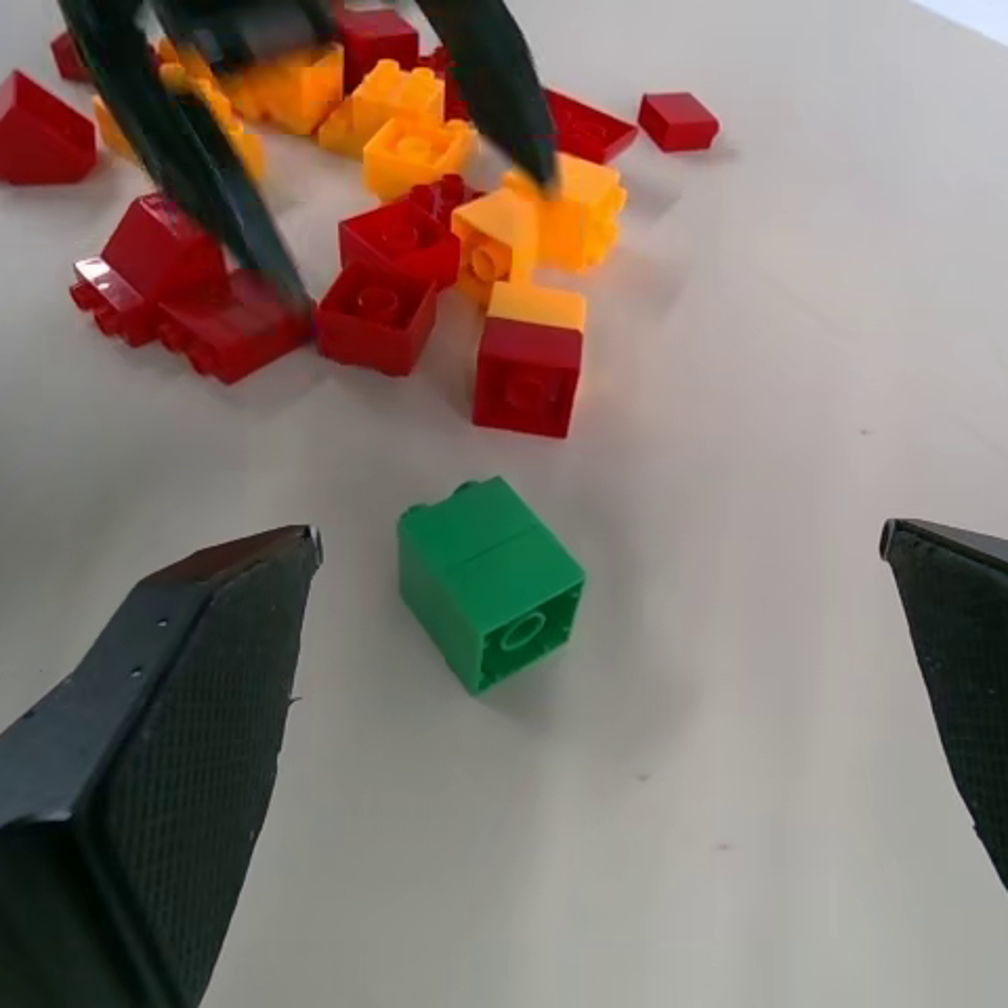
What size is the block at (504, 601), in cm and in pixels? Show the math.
True span: about 4.7 cm
Endpoints: (435, 502), (542, 656)
Span in the image = sqrt((542 - 435)^2 + (656 - 502)^2) = 188 px
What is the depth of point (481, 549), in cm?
19.1
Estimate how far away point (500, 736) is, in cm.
19.8
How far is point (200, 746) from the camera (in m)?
0.068
